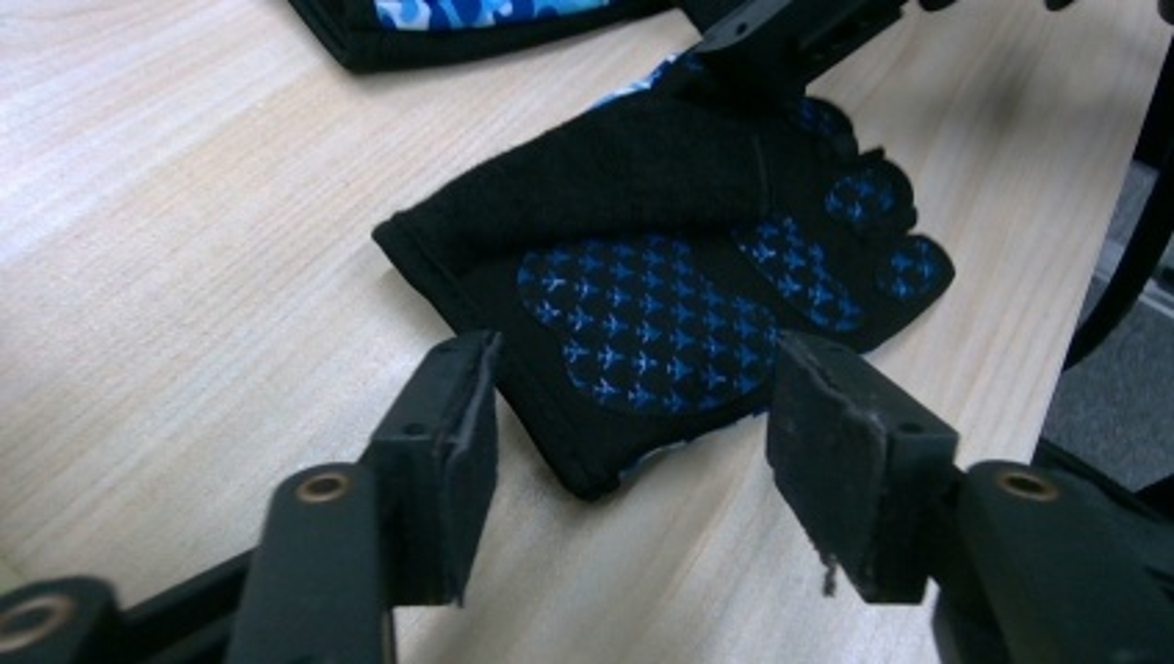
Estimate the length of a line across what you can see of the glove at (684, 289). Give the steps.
Actual size ≈ 7.4 cm
Edge pixels: (589, 115), (752, 411)
Apparent size = √((752 − 589)² + (411 − 115)²) = 338 px
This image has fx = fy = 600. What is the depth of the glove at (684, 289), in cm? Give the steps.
Distance from the camera = focal length × actual size ÷ apparent size = 600 × 7.4 ÷ 338 = 13.1 cm
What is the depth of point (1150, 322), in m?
1.049
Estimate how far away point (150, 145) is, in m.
0.135
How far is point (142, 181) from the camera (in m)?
0.130
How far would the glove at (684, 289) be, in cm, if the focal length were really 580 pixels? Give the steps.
Distance from the camera = focal length × actual size ÷ apparent size = 580 × 7.4 ÷ 338 = 12.7 cm
